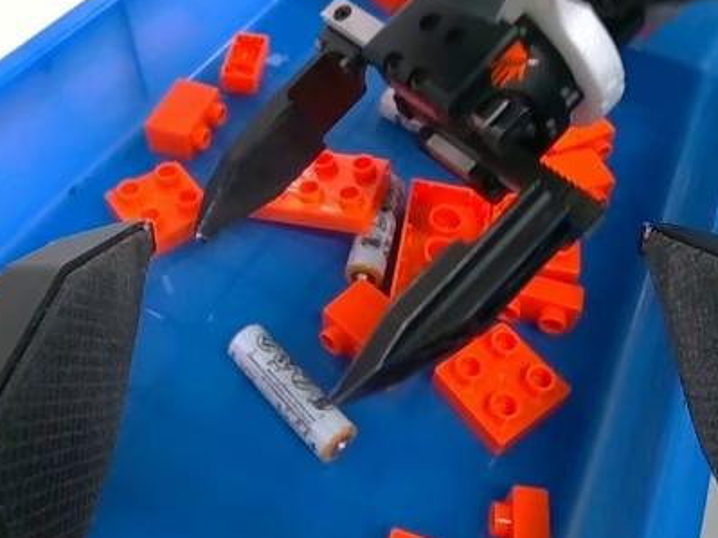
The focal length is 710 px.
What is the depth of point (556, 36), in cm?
16.5
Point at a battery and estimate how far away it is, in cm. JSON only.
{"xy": [299, 400], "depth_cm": 20.6}
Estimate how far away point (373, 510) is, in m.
0.195
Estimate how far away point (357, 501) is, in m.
0.196
